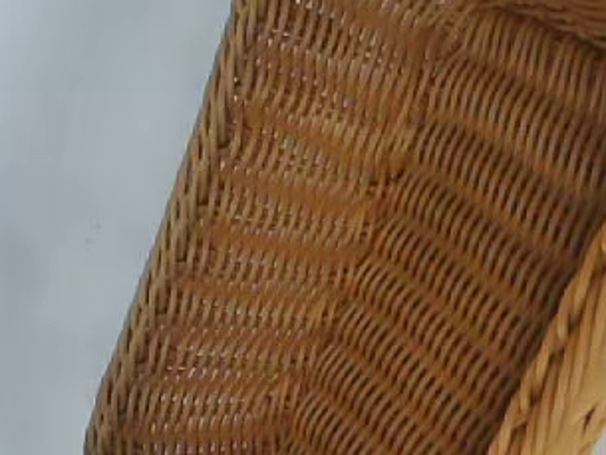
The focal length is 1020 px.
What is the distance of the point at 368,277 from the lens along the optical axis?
401mm

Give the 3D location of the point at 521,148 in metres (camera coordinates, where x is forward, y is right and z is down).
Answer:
(0.352, 0.076, -0.028)

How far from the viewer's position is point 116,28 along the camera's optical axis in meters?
0.57

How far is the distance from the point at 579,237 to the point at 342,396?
0.405 feet

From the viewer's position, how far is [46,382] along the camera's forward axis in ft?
1.90

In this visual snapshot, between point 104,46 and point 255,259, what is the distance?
0.23 metres

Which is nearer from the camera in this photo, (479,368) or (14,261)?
(479,368)

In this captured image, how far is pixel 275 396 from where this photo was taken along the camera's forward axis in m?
0.42

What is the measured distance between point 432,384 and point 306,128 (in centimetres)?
10.6

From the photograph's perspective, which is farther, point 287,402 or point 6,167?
point 6,167

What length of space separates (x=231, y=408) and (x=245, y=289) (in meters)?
0.05

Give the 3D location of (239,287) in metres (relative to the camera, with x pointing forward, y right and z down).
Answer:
(0.394, -0.024, 0.023)

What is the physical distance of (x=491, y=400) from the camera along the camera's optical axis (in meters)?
0.35

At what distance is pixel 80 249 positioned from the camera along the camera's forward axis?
0.57 metres

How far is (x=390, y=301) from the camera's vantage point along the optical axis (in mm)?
390

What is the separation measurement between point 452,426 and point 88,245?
273mm

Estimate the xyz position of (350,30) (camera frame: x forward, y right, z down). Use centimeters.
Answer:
(37.4, 1.8, -7.1)

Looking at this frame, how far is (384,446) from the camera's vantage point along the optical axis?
38.3 cm

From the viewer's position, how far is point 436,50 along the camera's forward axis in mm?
384

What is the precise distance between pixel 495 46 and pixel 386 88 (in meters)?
0.04
